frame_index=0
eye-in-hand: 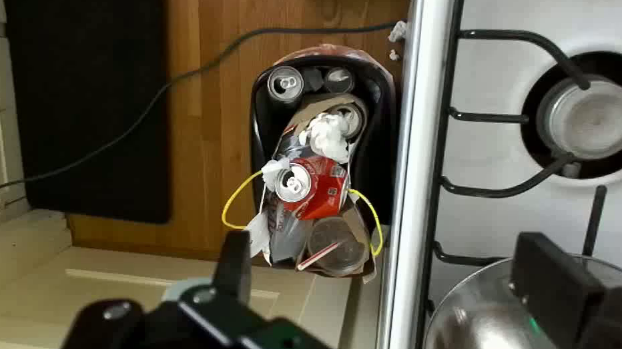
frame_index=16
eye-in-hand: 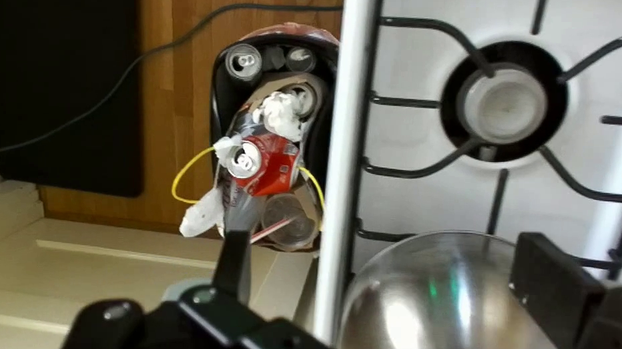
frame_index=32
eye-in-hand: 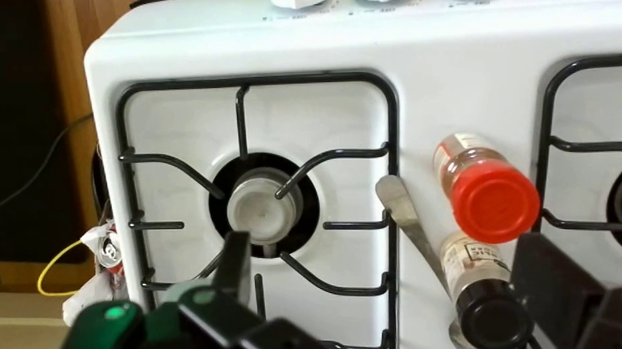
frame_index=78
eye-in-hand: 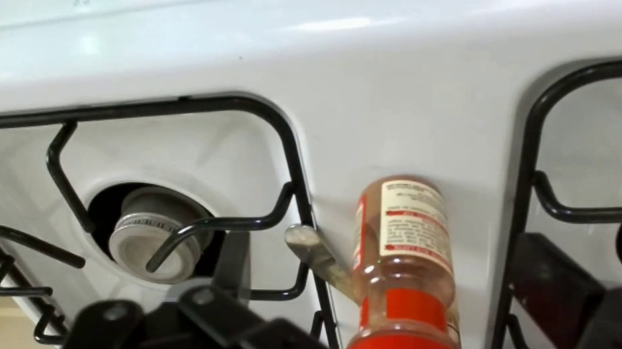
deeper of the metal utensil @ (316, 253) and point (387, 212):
the metal utensil @ (316, 253)
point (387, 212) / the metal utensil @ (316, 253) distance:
2.8 inches
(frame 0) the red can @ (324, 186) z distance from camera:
28.0 inches
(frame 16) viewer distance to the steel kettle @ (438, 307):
13.6 inches
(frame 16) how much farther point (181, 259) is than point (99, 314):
52.1 inches
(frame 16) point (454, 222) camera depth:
17.6 inches
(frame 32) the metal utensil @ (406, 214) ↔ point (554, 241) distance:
4.9 inches
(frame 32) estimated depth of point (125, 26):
16.5 inches
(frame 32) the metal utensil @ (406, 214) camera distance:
15.3 inches
